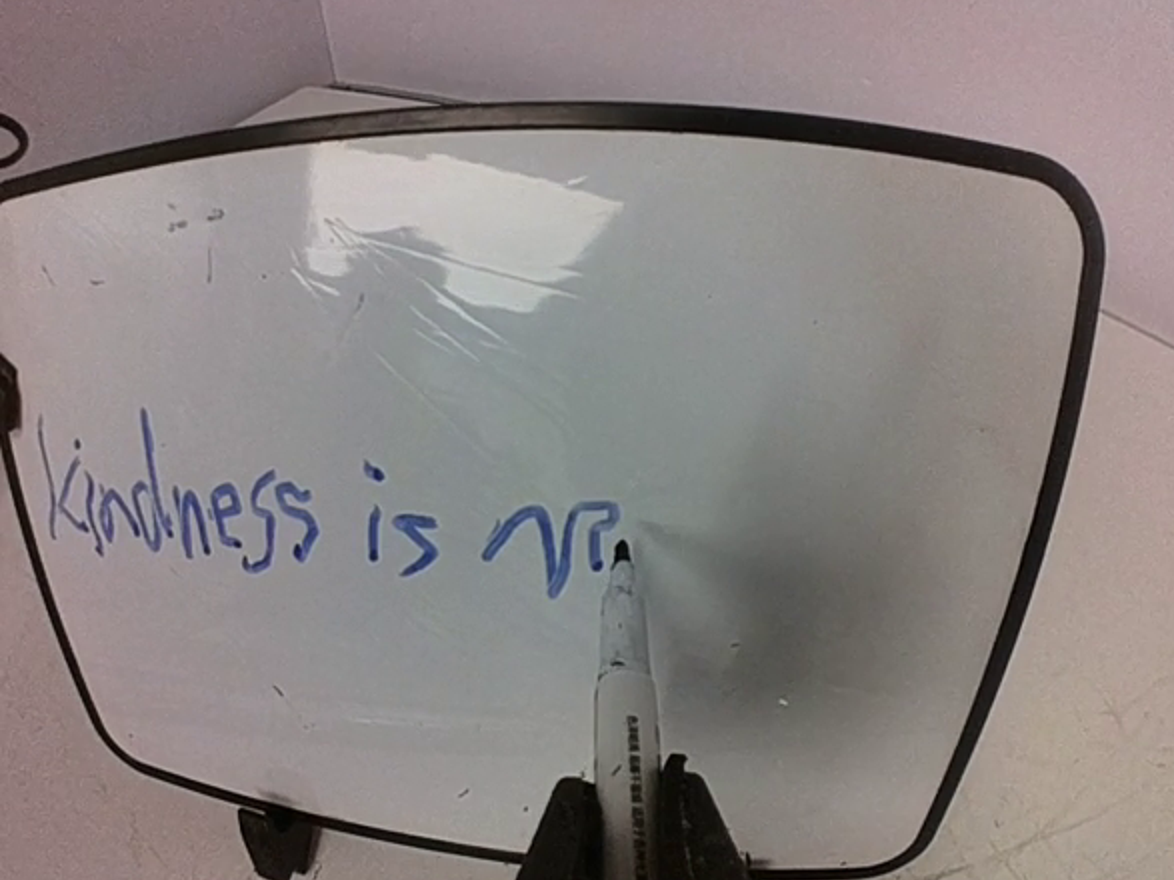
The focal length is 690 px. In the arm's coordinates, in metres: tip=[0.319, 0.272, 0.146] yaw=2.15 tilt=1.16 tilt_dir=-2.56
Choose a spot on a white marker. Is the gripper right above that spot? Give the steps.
White marker: pixel (629, 759)
Where the gripper would land: (640, 807)
Error right in the image ≈ -0.002 m
Error up in the image ≈ 0.005 m
Image right, in the arm's axes = (cos(yaw), sin(yaw)) = (cos(2.15), sin(2.15)) = (-0.547, 0.837)
Image up, in the arm's axes = (-sin(yaw), cos(yaw)) = (-0.837, -0.547)
Move = error right × image right + error up × image up = -0.002 × (-0.547, 0.837) + 0.005 × (-0.837, -0.547) = (-0.003, -0.004) m
Target = tip + move = (0.319, 0.272) + (-0.003, -0.004) = (0.316, 0.268) m
Distance to move = √((-0.003)² + (-0.004)²) = 0.005 m
Lined up (within 0.02 m)? 0.005 < 0.02, so yes
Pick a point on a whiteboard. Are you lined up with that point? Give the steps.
Whiteboard: pixel (357, 373)
Where the gripper would land: (640, 807)
Error right in the image ≈ -0.058 m
Error up in the image ≈ 0.081 m
Image right, in the arm's axes = (cos(yaw), sin(yaw)) = (cos(2.15), sin(2.15)) = (-0.547, 0.837)
Image up, in the arm's axes = (-sin(yaw), cos(yaw)) = (-0.837, -0.547)
Move = error right × image right + error up × image up = -0.058 × (-0.547, 0.837) + 0.081 × (-0.837, -0.547) = (-0.036, -0.093) m
Target = tip + move = (0.319, 0.272) + (-0.036, -0.093) = (0.283, 0.179) m
Distance to move = √((-0.036)² + (-0.093)²) = 0.100 m
Lined up (within 0.02 m)? 0.100 ≥ 0.02, so no
